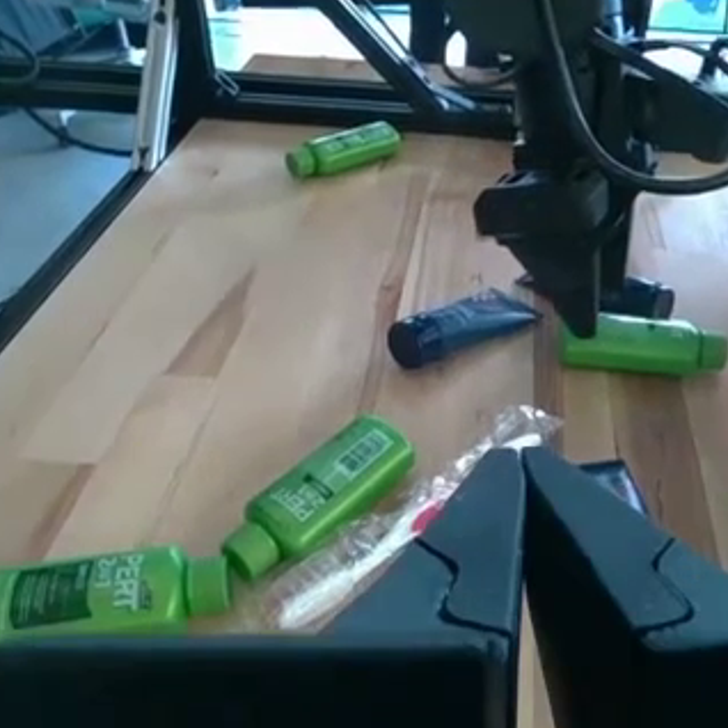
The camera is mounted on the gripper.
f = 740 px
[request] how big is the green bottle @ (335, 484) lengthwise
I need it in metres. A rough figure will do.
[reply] approx. 0.10 m
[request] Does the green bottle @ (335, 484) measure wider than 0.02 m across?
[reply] yes
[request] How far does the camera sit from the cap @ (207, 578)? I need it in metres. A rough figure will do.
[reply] approx. 0.30 m
